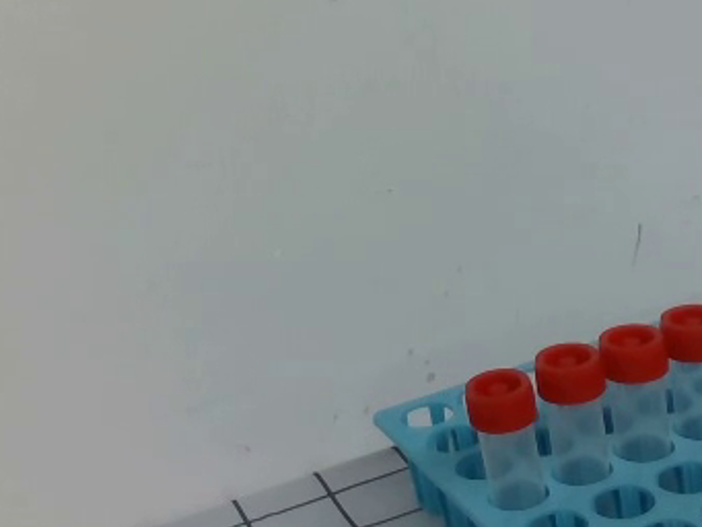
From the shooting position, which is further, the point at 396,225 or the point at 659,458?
the point at 396,225

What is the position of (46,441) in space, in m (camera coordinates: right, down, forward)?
(-0.149, 0.087, 0.617)

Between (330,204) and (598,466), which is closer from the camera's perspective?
(598,466)

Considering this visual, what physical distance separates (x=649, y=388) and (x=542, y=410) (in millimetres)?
48

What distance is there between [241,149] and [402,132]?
0.283ft

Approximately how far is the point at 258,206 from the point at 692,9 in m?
0.27

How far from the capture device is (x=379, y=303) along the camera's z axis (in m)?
0.66

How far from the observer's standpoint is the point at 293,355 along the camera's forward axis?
0.65 metres

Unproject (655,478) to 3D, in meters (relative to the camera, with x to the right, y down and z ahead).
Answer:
(0.127, 0.089, 0.530)

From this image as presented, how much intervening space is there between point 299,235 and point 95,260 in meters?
0.10

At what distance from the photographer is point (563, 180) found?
686 mm

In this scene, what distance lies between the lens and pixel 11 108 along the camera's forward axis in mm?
566

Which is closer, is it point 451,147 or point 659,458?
point 659,458

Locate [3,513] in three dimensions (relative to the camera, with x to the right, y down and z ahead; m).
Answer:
(-0.170, 0.122, 0.619)

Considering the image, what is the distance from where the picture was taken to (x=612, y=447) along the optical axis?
558 millimetres

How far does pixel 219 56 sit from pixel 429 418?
0.21 m

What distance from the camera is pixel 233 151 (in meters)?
0.61

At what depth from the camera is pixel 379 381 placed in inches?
26.68

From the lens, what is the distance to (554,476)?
53.9 cm

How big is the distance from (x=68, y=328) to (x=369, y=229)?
160 millimetres

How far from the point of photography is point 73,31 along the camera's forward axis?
1.859 feet
